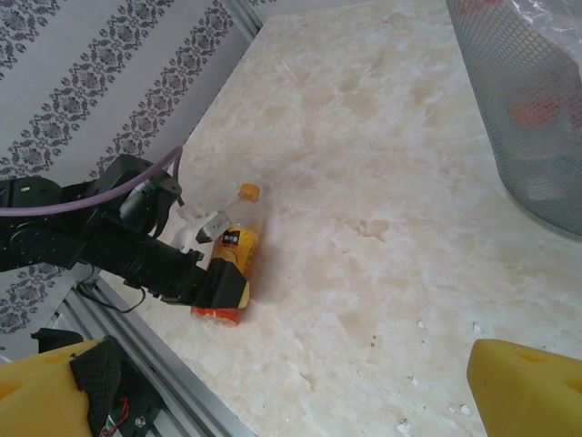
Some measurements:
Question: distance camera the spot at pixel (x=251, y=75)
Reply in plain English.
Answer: That's 77.2 centimetres.

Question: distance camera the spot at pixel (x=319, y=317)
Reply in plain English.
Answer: That's 42.6 centimetres.

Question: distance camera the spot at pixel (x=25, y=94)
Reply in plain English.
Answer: That's 62.0 centimetres.

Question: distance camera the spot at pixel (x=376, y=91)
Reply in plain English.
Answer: That's 54.8 centimetres.

